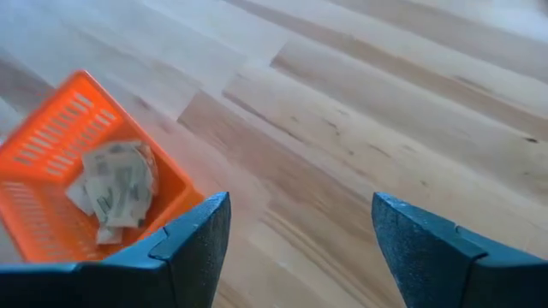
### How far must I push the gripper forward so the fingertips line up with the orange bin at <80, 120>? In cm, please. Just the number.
14

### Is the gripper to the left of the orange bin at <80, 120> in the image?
No

